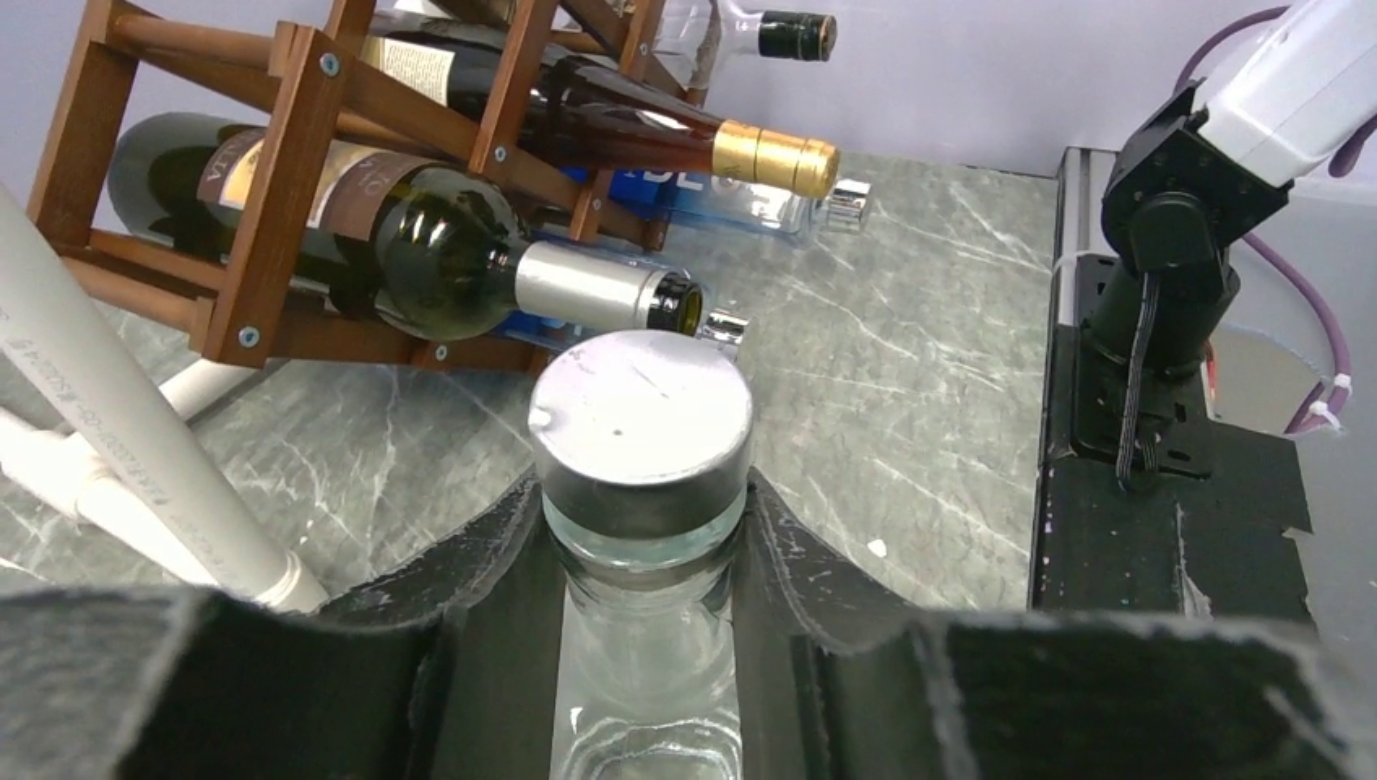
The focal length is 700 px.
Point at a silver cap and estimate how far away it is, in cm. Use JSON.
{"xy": [638, 421], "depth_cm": 9.9}
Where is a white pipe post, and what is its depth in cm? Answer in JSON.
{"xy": [59, 342], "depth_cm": 20.2}
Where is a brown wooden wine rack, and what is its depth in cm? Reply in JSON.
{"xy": [294, 73], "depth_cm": 24.6}
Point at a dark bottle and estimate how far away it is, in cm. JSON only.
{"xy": [423, 259], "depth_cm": 27.4}
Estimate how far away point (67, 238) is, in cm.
29.8
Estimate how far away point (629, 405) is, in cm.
10.1
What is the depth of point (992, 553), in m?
0.351
